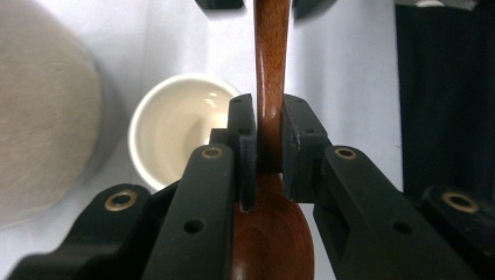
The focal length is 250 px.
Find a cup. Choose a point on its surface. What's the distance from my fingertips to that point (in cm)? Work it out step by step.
Where the fingertips would meet: at (258, 129), depth ≈ 10.8 cm
Cup: at (182, 109), depth ≈ 15.5 cm
Forward = object depth - fingertip depth = 15.5 - 10.8 = 4.7 cm
Right of the fingertips ≈ -4.4 cm
Down from the fingertips ≈ -1.4 cm
Total distance = √(forward² + right² + down²) = √(4.7² + (-4.4)² + (-1.4)²) = 6.6 cm
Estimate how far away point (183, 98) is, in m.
0.147
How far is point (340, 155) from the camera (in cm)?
7.8
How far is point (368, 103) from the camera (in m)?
0.187
